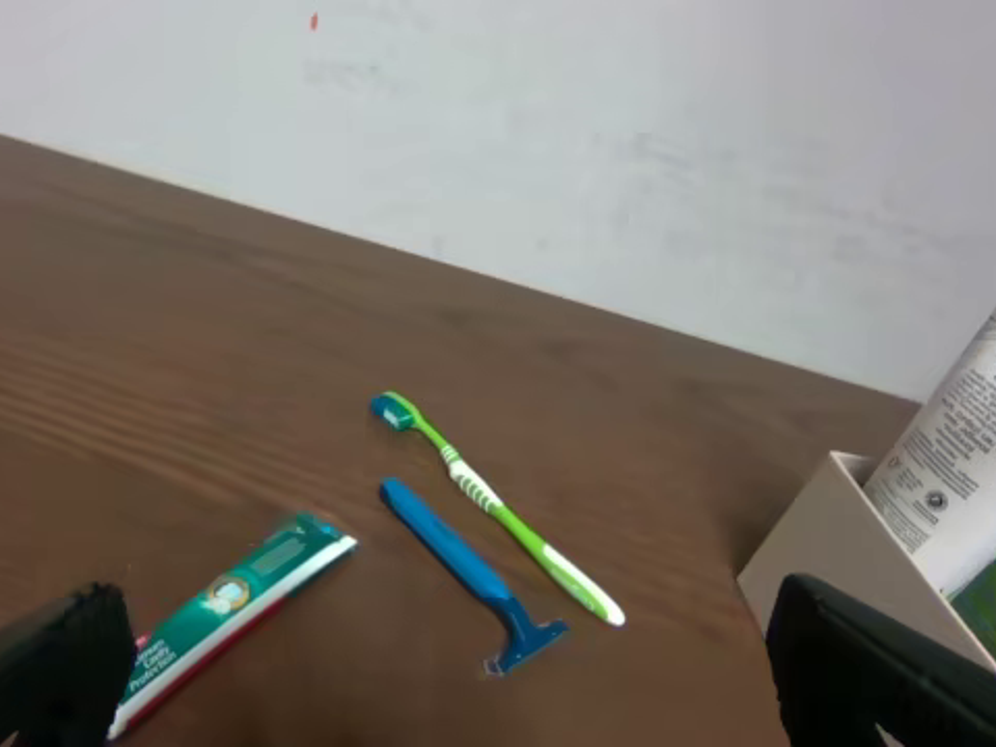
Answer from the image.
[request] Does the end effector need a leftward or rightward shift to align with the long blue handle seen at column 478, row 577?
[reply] right
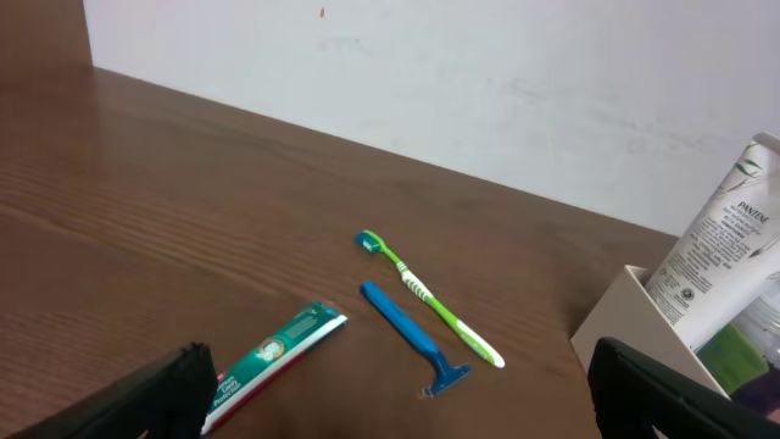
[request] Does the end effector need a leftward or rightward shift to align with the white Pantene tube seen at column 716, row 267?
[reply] right
